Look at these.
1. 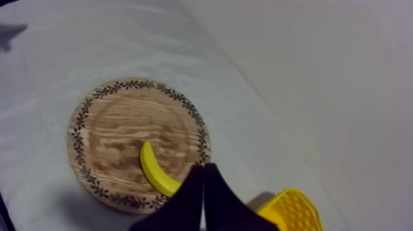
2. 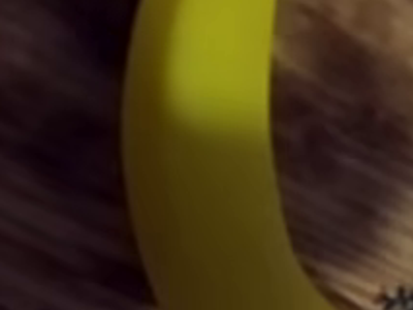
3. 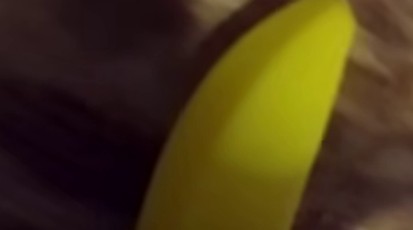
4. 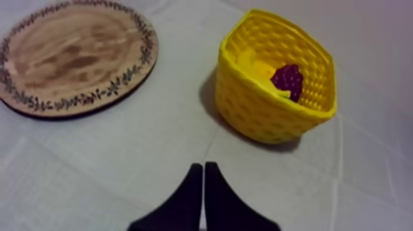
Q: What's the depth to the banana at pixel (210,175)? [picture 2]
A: 147 mm.
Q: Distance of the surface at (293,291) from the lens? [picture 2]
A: 158 mm.
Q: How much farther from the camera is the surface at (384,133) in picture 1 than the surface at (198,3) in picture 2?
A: 327 mm.
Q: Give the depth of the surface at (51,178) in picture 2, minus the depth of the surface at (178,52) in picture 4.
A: -237 mm.
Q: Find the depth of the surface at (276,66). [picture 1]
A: 626 mm.
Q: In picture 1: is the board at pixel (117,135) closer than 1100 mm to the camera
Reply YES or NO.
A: YES.
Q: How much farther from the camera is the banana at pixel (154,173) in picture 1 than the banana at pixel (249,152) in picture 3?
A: 314 mm.
